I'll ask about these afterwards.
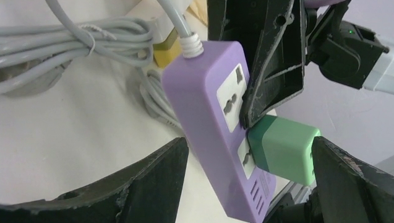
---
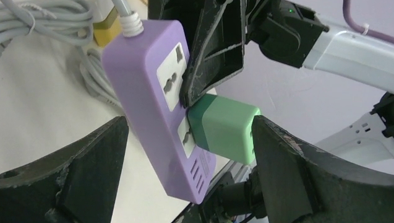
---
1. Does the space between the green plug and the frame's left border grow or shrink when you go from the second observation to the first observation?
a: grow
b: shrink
a
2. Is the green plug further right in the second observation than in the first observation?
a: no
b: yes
a
